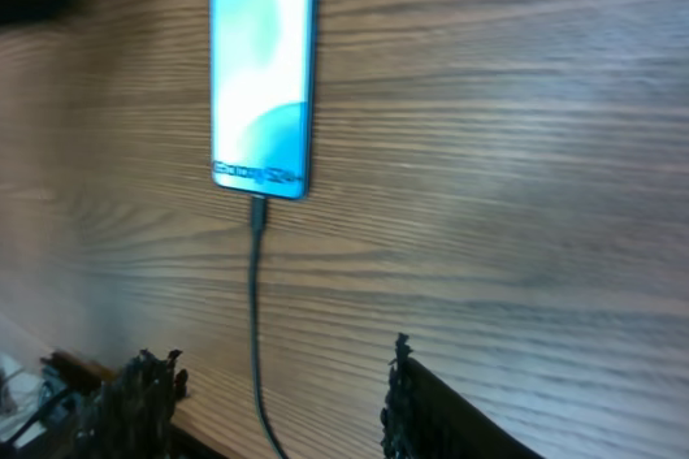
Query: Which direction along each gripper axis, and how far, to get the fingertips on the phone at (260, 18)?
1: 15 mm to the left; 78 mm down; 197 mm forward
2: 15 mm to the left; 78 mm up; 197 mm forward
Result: 2
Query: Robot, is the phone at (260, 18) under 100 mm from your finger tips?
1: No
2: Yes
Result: 1
